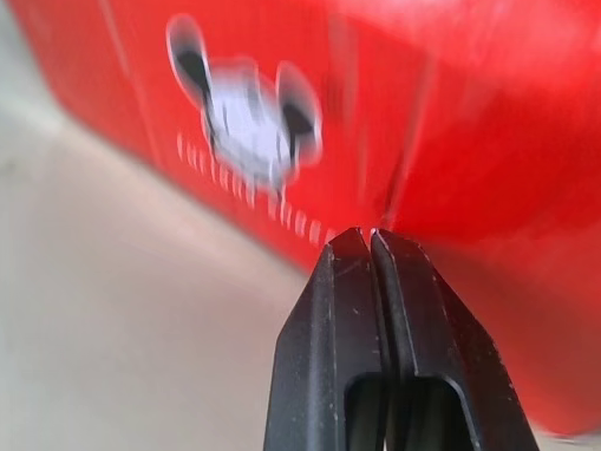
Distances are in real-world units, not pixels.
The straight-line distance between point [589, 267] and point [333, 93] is 52 mm.
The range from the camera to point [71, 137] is 168 mm.
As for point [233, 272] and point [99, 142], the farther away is point [99, 142].
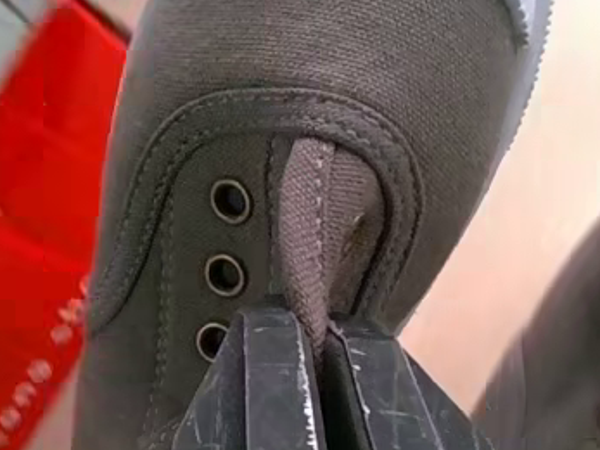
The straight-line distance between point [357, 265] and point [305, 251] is 13 mm.
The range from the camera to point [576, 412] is 146 mm.
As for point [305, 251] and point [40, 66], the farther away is point [40, 66].
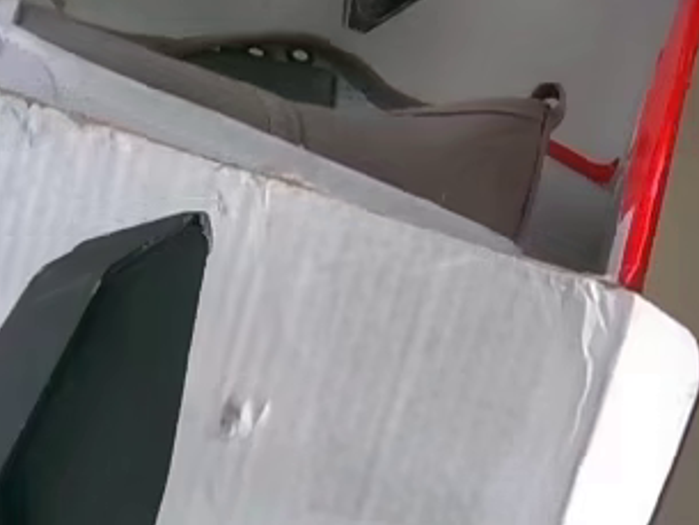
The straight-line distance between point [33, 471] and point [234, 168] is 117 mm.
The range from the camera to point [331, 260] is 175 mm.
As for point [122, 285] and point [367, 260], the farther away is point [367, 260].
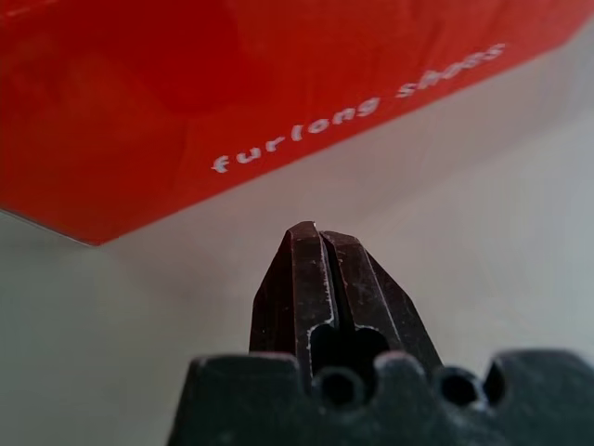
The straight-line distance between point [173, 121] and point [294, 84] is 41 mm.
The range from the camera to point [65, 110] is 94 mm.
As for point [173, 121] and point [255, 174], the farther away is point [255, 174].
